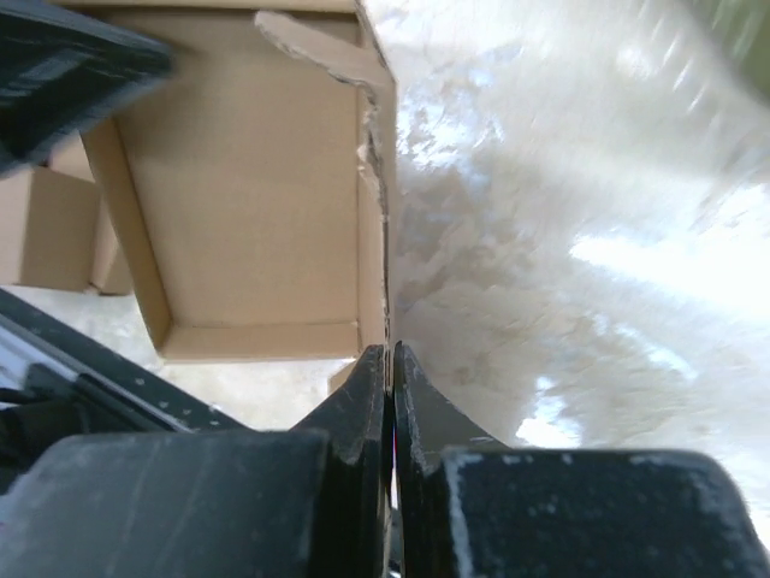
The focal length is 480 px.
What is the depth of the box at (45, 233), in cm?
41.7
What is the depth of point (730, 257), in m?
0.265
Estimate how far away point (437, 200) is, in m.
0.338
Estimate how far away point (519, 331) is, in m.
0.310
